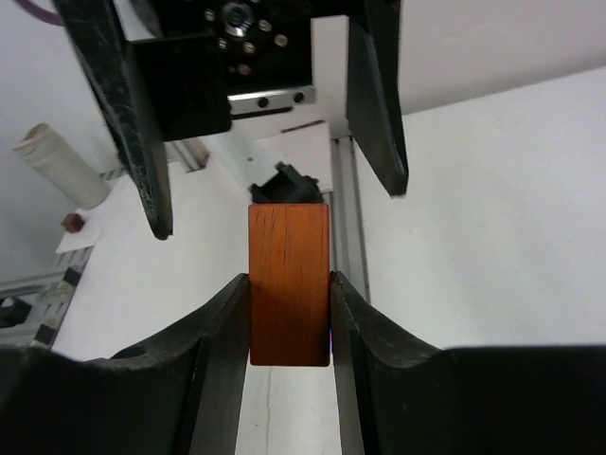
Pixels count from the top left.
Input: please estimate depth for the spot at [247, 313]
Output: about 5.1 inches
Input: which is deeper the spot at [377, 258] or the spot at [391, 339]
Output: the spot at [377, 258]
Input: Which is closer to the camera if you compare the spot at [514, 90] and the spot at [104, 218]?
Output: the spot at [514, 90]
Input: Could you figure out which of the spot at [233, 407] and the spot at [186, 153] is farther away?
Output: the spot at [186, 153]
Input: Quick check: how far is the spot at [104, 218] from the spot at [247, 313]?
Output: about 30.5 inches
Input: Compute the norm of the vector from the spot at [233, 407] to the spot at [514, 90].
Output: about 28.9 inches
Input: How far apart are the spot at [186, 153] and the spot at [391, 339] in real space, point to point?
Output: about 29.5 inches
